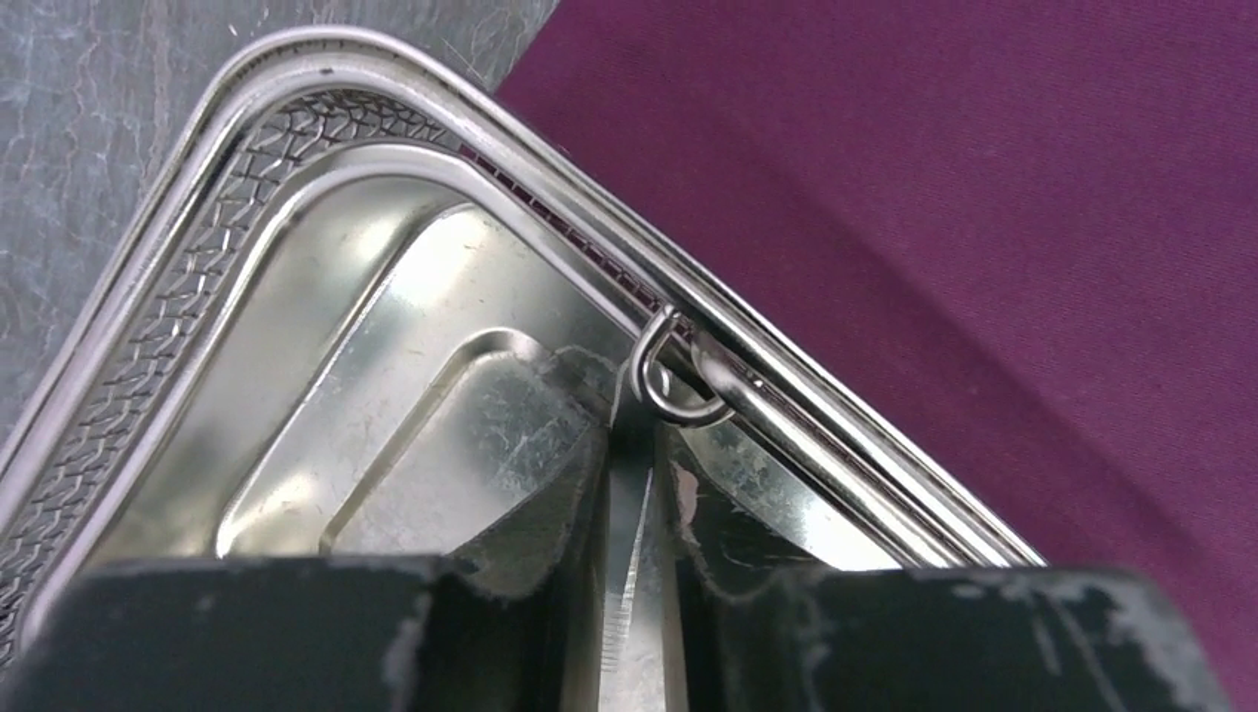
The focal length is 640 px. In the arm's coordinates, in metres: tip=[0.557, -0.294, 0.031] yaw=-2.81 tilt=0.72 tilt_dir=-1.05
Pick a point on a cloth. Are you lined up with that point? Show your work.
Cloth: at (954, 174)
Spot straight below the gripper: (636, 428)
Error right in the picture ≈ 0.069 m
Error up in the picture ≈ 0.059 m
Picture right, in the arm's axes = (cos(yaw), sin(yaw)) = (cos(-2.81), sin(-2.81)) = (-0.946, -0.326)
Picture up, in the arm's axes = (-sin(yaw), cos(yaw)) = (0.326, -0.946)
Move = error right × picture right + error up × picture up = 0.069 × (-0.946, -0.326) + 0.059 × (0.326, -0.946) = (-0.046, -0.078) m
Goal = tip + move = (0.557, -0.294) + (-0.046, -0.078) = (0.511, -0.372) m
Distance to move = √((-0.046)² + (-0.078)²) = 0.091 m
Lined up (within 0.02 m)? 0.091 ≥ 0.02, so no
